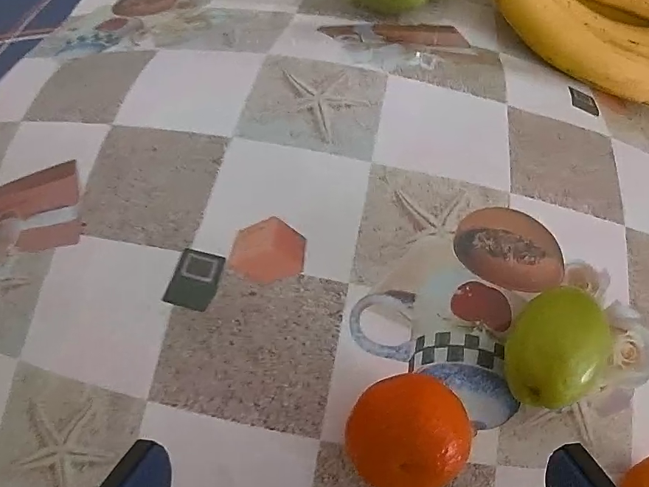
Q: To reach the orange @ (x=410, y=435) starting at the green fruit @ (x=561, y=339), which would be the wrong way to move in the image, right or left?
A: right
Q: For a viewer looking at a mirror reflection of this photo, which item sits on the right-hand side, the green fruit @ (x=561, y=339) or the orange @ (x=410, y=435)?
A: the orange
